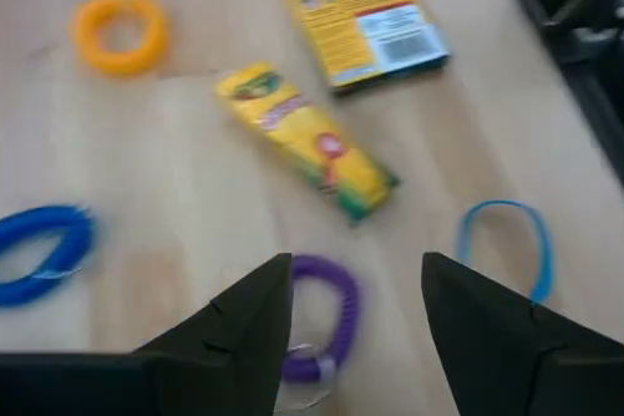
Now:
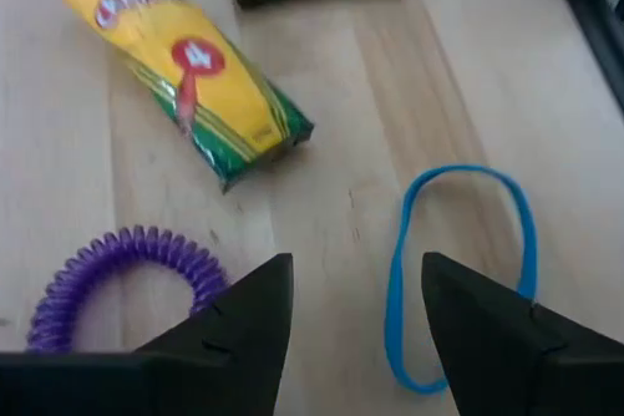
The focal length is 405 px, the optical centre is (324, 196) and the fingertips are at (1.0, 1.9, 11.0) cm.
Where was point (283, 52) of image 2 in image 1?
[369, 128]
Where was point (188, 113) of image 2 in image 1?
[331, 184]
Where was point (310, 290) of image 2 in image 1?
[410, 291]
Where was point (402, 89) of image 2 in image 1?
[451, 147]
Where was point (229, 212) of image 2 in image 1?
[353, 242]
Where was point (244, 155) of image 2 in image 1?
[365, 206]
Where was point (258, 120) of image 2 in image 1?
[371, 183]
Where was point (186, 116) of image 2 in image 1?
[329, 185]
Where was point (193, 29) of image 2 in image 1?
[323, 128]
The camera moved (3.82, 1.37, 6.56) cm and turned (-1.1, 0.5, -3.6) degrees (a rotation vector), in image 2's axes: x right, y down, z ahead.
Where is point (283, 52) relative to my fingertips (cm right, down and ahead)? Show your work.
Same point in image 1: (369, 128)
Lens distortion: small
Without the rotation = (369, 128) rotated by (1.1, -0.5, 3.6) degrees = (370, 123)
Parallax in x = 370 - 283 = 87 px
Pixels from centre = 370 - 324 = 46 px
Depth = (focal length * move right - pixels from centre * move ahead) / parallax = (405 * 3.82 - 46 * 6.56) / 87 = (1547.1 - 301.76) / 87 = 1245.34 / 87 = 14.3 cm
Right of the camera = (x - centre x) * depth / focal length = (283 - 324) * 14.3 / 405 = -1.4 cm
Down from the camera = (y - centre y) * depth / focal length = (52 - 196) * 14.3 / 405 = -5.1 cm
From the fingertips = (right, down, depth) - fingertips = (-1.4, -5.1, 14.3) - (1.0, 1.9, 11.0) = (-2.4, -7.0, 3.3) cm
If I closed now, would that point be between the fingertips? no
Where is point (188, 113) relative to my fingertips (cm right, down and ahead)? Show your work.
Same point in image 1: (331, 184)
Lens distortion: small
Without the rotation = (331, 184) rotated by (1.1, -0.5, 3.6) degrees = (328, 177)
Parallax in x = 328 - 188 = 140 px
Pixels from centre = 328 - 324 = 4 px
Depth = (focal length * move right - pixels from centre * move ahead) / parallax = (405 * 3.82 - 4 * 6.56) / 140 = (1547.1 - 26.24) / 140 = 1520.86 / 140 = 10.9 cm
Right of the camera = (x - centre x) * depth / focal length = (188 - 324) * 10.9 / 405 = -3.7 cm
Down from the camera = (y - centre y) * depth / focal length = (113 - 196) * 10.9 / 405 = -2.2 cm
From the fingertips = (right, down, depth) - fingertips = (-3.7, -2.2, 10.9) - (1.0, 1.9, 11.0) = (-4.7, -4.1, -0.1) cm
If I closed now, would that point be between the fingertips? no
